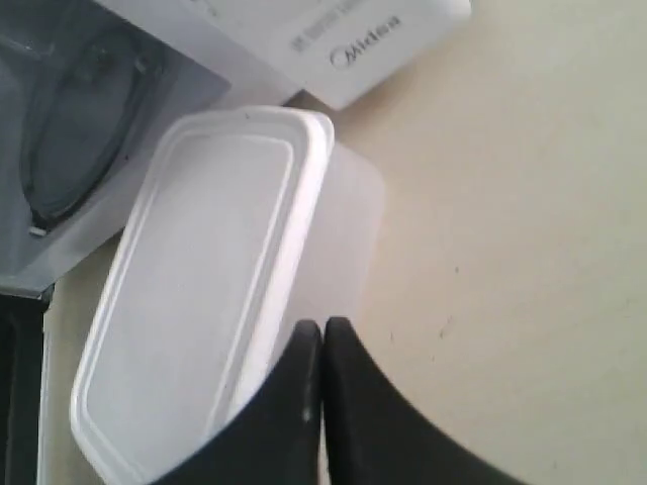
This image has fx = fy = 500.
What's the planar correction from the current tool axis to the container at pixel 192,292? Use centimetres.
left: 5.6 / down: 3.5

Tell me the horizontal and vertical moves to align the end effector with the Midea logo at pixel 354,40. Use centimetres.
right: 1.6 / up: 7.0

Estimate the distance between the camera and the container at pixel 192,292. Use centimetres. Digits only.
22.4

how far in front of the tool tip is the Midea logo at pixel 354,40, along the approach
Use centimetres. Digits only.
13.3

